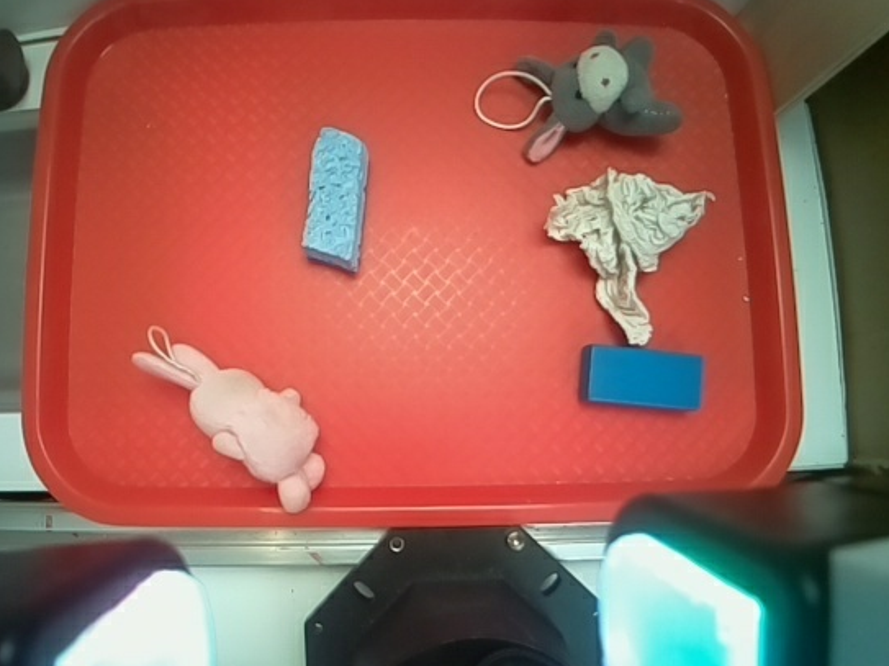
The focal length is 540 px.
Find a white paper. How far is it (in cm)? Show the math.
Pixel: (621, 231)
Opposite edges: (548, 213), (657, 262)
Size in the image = sqrt((657 - 548)**2 + (262 - 213)**2) = 120 px
Real size ~ 6.2 cm
Distance = focal length * real size / size in the image = 540 * 6.2 / 120 = 27.9 cm
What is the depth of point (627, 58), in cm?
27.7
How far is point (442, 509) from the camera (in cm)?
27.3
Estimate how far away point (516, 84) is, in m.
0.301
